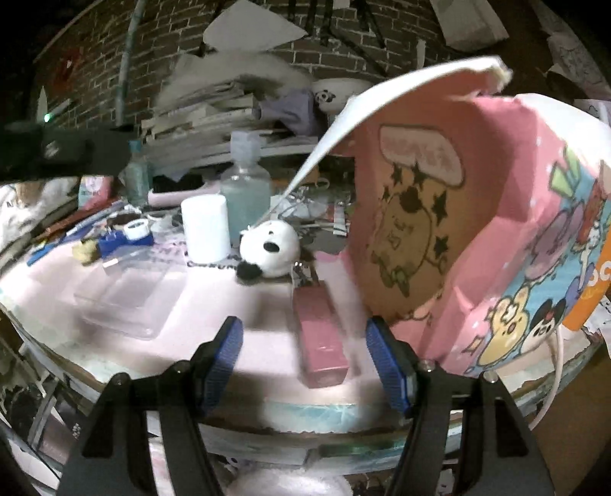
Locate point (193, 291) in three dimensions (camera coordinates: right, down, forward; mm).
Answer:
(-82, 24, 157)

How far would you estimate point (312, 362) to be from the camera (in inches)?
3.78

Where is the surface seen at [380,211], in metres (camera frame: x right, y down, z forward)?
(0.052, -0.032, 0.154)

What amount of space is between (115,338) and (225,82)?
0.415 metres

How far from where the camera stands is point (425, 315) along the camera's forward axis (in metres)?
0.094

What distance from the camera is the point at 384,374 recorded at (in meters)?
0.086

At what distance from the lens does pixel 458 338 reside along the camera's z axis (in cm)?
6.9

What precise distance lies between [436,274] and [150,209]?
0.369 m

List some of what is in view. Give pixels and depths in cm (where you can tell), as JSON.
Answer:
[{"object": "box", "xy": [477, 237]}, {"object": "pink case", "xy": [319, 336], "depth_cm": 11.0}]

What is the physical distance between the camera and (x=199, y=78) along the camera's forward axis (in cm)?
36.0

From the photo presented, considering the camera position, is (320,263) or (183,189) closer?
(320,263)

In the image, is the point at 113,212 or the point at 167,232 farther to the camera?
the point at 113,212

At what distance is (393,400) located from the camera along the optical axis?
72 mm

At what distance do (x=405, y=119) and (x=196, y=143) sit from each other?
35.4 cm

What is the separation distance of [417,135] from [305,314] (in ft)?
0.348

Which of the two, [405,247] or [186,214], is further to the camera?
[186,214]

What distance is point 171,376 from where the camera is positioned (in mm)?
65

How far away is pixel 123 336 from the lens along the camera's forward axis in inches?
4.33
